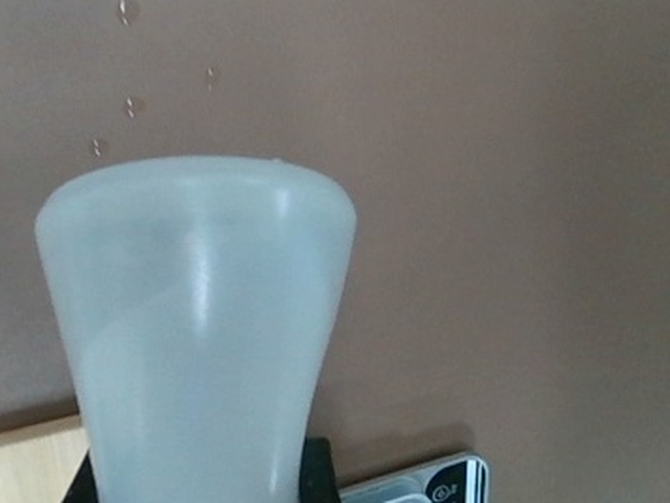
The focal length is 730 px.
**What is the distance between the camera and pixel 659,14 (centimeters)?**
48.2

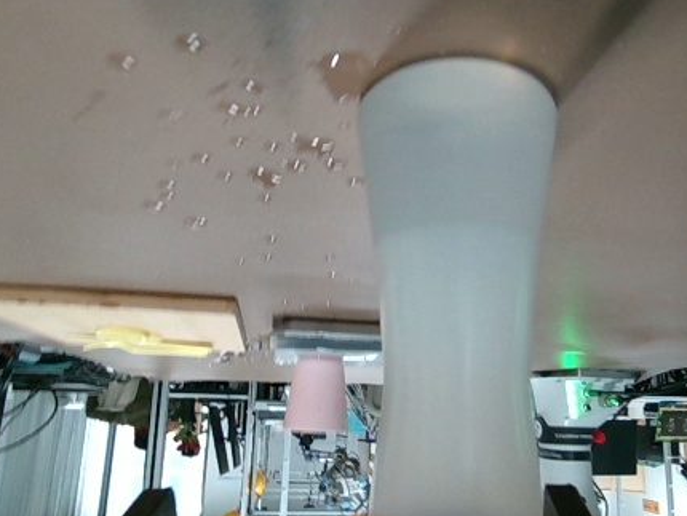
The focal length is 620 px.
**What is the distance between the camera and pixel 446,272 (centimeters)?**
17.5

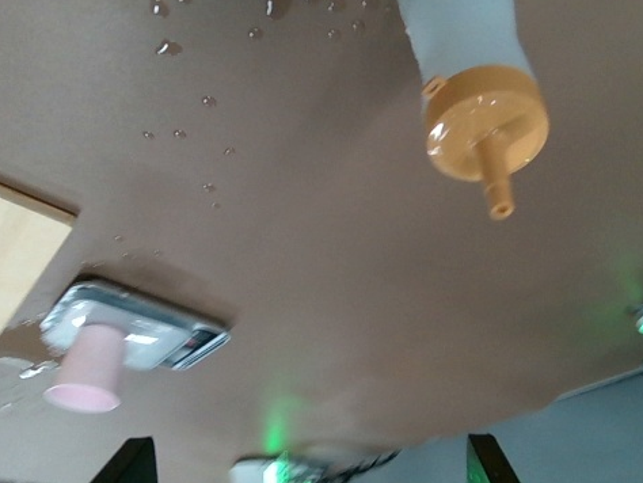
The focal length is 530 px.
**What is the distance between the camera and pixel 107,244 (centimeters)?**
57.7

